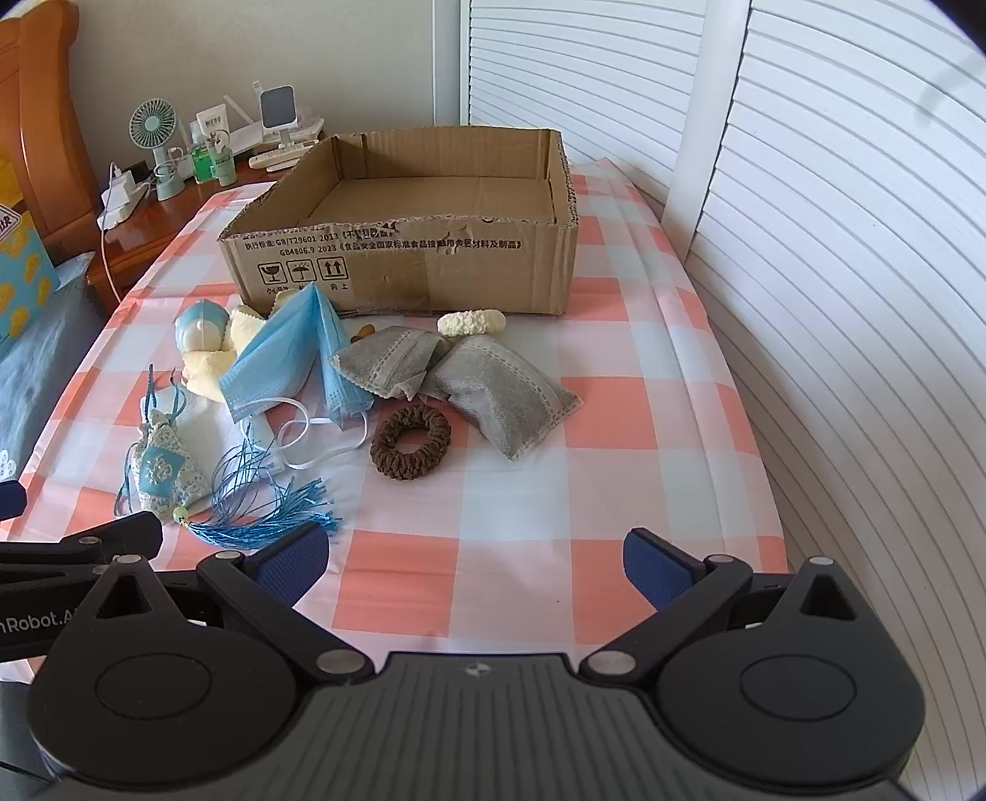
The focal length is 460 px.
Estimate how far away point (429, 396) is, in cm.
28.2
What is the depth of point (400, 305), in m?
0.322
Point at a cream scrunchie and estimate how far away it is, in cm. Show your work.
Location: (471, 323)
Edges: (437, 326), (506, 320)
Size in pixels = √((506 - 437)² + (326 - 320)²) = 69 px
Real size ≈ 4.5 cm
Distance = focal length · real size / size in pixels = 460 · 4.5 / 69 = 30.0 cm
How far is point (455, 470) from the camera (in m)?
0.253
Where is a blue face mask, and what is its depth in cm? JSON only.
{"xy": [289, 357], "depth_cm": 25.6}
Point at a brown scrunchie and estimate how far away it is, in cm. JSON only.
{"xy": [411, 444], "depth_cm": 26.1}
